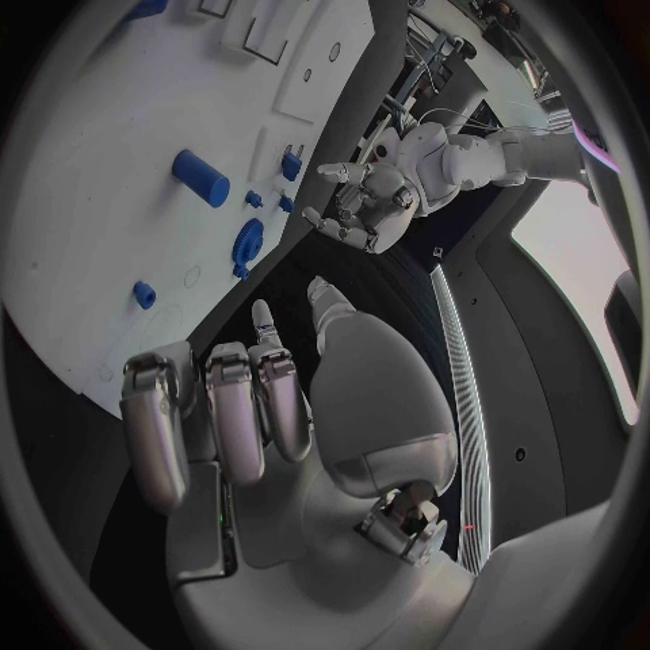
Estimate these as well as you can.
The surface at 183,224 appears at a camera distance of 4.3 in.
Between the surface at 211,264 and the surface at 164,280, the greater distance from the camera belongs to the surface at 211,264.
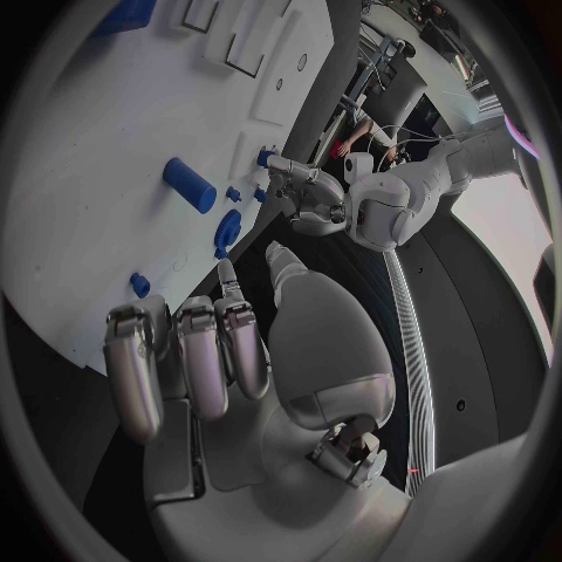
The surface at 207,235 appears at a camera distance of 8.4 in.
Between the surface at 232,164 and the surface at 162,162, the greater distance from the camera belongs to the surface at 232,164.
